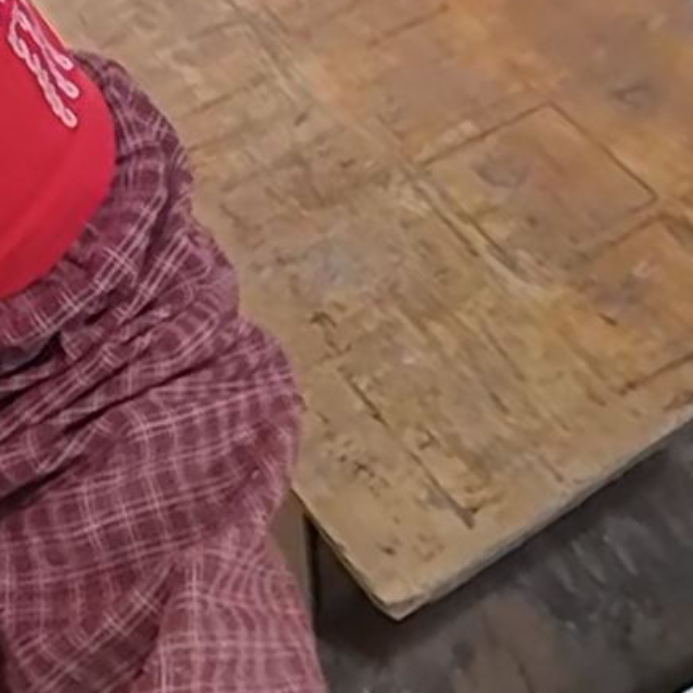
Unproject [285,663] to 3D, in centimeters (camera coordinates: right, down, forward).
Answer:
(-1.6, 8.0, 27.1)

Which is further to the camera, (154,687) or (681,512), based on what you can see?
(681,512)

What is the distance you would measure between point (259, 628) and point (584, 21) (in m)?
0.736

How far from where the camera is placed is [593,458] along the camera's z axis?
0.644m

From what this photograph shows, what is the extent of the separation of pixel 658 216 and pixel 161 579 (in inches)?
22.86

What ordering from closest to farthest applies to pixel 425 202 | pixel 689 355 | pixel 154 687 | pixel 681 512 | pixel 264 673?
1. pixel 154 687
2. pixel 264 673
3. pixel 689 355
4. pixel 425 202
5. pixel 681 512

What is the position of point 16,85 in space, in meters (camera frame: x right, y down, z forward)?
(-0.077, -0.061, 0.245)

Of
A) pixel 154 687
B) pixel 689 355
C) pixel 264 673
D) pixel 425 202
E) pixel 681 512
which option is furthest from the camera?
pixel 681 512

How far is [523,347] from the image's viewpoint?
68.8 centimetres

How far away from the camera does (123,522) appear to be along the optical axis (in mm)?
281

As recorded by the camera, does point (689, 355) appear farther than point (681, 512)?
No

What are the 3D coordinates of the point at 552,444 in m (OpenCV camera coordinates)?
(0.121, 0.058, 0.649)

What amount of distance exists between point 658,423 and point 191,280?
0.431 metres

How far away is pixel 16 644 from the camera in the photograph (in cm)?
26.1

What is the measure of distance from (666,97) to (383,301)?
0.294 m

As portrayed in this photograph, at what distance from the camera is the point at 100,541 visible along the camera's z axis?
0.279 m

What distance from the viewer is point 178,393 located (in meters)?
0.294

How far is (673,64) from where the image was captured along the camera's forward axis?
86.4cm

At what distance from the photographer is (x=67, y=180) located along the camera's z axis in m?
0.272

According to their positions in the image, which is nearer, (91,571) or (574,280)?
(91,571)

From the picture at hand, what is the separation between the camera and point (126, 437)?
10.97 inches

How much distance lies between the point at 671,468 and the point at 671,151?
0.474 meters

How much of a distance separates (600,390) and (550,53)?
324 millimetres
